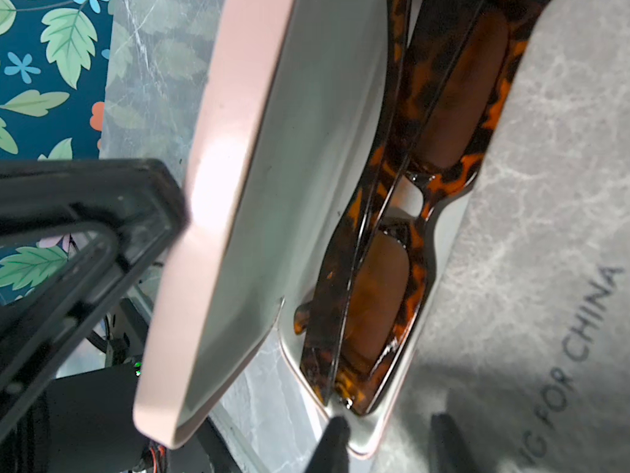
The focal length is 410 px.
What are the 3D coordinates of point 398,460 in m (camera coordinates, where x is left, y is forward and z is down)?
(-0.022, 0.109, 0.054)

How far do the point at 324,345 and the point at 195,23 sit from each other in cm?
22.2

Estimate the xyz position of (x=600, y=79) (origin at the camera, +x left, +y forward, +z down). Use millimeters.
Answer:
(-54, 69, -27)

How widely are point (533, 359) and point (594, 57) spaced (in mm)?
56

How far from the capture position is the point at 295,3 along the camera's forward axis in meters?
0.081

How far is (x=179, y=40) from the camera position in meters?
0.297

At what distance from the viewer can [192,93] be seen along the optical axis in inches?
10.98

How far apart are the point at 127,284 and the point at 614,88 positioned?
111mm

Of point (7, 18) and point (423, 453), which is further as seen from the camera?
point (7, 18)

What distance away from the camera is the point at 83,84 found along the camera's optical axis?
20.07 inches

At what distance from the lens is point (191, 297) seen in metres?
0.106

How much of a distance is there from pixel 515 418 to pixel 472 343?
0.016 meters

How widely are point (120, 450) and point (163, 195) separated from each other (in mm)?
251

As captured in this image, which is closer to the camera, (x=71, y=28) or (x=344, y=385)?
(x=344, y=385)

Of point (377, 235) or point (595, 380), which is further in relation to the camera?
point (377, 235)

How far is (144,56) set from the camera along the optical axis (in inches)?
13.81

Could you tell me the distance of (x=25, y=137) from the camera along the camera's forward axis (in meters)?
0.506

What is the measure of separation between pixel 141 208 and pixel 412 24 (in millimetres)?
93

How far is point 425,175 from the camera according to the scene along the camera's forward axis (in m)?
0.130

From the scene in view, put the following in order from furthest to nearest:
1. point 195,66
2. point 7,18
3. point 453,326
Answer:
point 7,18
point 195,66
point 453,326

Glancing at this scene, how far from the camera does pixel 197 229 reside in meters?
0.101

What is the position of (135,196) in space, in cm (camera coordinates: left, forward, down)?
(3.8, 9.6, -0.9)

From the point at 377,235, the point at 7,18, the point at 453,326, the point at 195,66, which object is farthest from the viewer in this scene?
the point at 7,18
